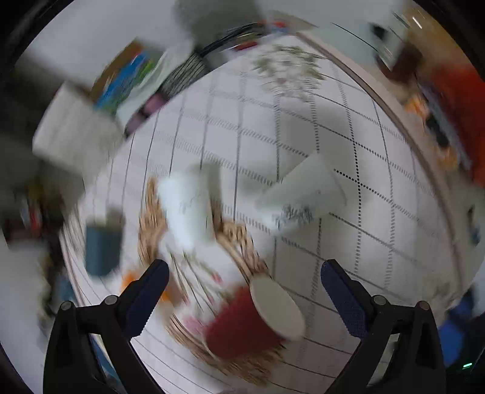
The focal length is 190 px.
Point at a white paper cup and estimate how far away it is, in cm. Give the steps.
Location: (184, 192)
Endpoints: (179, 172), (197, 244)
Size in the image = sqrt((197 - 179)^2 + (244 - 172)^2) = 74 px
Real size ≈ 9.1 cm
Distance = focal length * real size / size in the image = 190 * 9.1 / 74 = 23.4 cm
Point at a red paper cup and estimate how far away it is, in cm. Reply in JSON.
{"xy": [263, 316], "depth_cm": 14.7}
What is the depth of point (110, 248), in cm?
27.1
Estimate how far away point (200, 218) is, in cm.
22.3
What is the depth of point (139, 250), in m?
0.294
